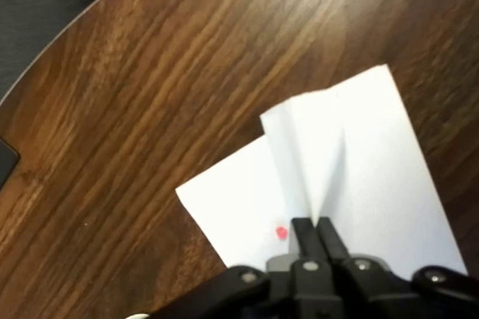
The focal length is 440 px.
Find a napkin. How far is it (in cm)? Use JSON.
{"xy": [251, 192], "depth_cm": 22.2}
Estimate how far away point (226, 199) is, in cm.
22.6
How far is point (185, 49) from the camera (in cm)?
20.5
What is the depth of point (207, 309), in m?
0.105
